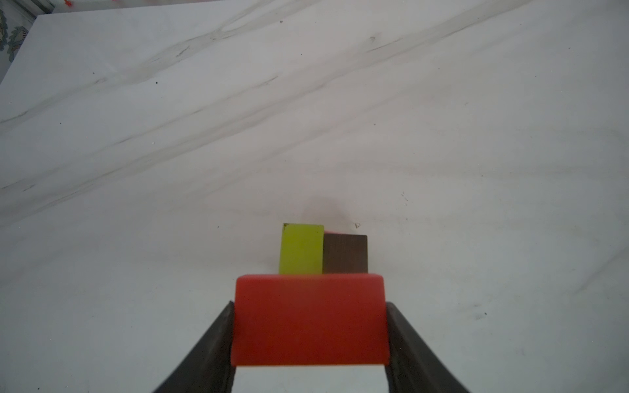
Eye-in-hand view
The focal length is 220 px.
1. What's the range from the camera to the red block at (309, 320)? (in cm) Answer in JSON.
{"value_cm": 8.7}
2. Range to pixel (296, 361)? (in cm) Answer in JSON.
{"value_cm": 8.4}
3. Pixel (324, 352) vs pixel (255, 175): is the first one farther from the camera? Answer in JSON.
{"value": false}
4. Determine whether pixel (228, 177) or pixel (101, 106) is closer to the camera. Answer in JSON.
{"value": "pixel (228, 177)"}
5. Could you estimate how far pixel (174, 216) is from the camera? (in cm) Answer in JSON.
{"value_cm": 22.0}
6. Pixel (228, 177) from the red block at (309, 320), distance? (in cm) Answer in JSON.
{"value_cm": 17.3}
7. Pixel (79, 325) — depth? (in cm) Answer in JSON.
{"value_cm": 20.0}
